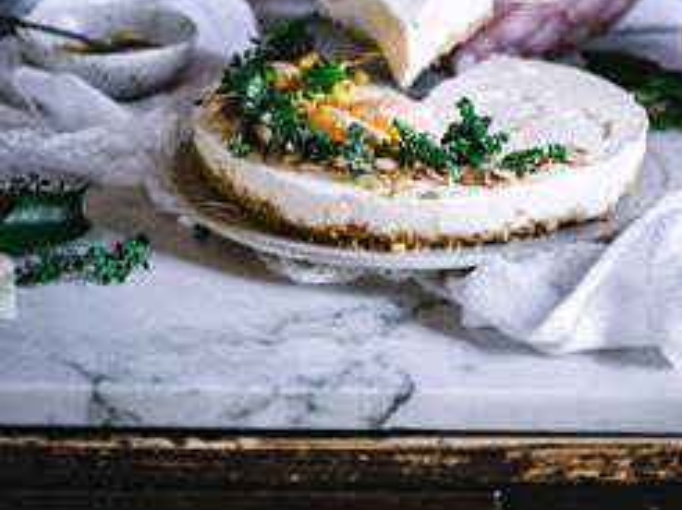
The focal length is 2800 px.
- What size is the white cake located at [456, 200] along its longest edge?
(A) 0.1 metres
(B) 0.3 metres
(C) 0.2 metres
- (C) 0.2 metres
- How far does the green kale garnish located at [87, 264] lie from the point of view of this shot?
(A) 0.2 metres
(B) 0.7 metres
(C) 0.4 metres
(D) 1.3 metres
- (D) 1.3 metres
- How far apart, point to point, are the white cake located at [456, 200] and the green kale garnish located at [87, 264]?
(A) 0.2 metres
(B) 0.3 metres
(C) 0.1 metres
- (A) 0.2 metres
